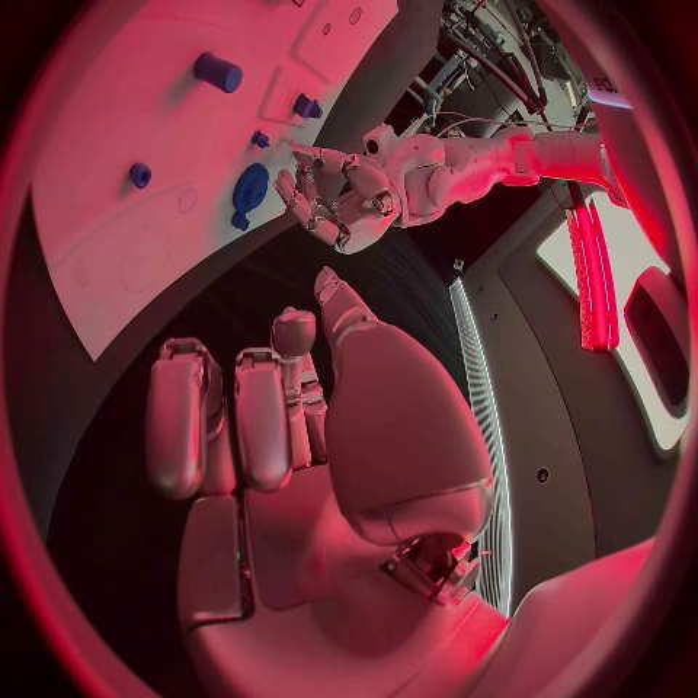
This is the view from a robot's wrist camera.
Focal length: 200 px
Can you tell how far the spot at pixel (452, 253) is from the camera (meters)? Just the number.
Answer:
2.56
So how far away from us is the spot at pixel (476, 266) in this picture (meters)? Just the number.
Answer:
2.57
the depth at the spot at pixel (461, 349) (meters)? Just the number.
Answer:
2.09
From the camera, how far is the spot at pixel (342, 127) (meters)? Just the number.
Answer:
0.33
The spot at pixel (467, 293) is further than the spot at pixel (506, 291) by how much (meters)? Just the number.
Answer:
0.47
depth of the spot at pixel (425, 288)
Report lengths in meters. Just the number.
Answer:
2.02
